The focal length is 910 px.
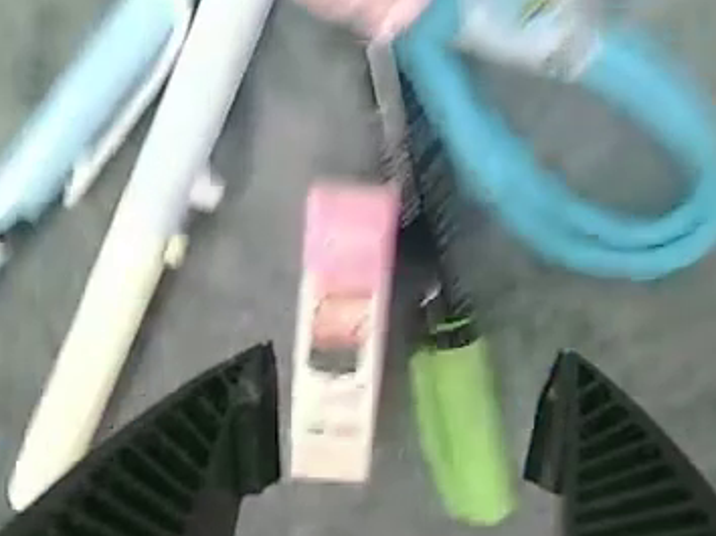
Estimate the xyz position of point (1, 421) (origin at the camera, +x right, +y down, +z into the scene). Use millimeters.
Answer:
(-73, 31, 187)

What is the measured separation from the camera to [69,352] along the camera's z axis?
0.176 meters

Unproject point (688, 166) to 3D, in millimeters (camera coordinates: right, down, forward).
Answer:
(68, -21, 188)

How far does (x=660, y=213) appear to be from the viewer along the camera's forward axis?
0.189 metres

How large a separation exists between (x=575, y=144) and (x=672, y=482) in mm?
95

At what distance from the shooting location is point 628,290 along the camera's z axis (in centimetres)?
19.2

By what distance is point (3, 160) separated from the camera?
0.175m

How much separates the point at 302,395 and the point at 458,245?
44 millimetres

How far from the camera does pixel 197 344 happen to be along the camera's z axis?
0.613 ft

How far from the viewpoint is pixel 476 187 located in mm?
184

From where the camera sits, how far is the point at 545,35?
0.571 feet

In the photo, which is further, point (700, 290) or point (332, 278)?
point (700, 290)

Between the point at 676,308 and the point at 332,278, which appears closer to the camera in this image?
the point at 332,278

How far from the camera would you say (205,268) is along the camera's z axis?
0.601 feet

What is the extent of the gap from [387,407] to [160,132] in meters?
0.074

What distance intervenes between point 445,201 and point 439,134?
0.014 meters

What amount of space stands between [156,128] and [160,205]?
0.56 inches

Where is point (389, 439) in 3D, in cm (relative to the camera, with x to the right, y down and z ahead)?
(0.7, 3.6, 19.5)

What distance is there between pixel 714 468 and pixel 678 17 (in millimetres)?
98

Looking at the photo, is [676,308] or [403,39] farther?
[676,308]

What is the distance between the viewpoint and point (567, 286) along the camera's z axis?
19.1 cm
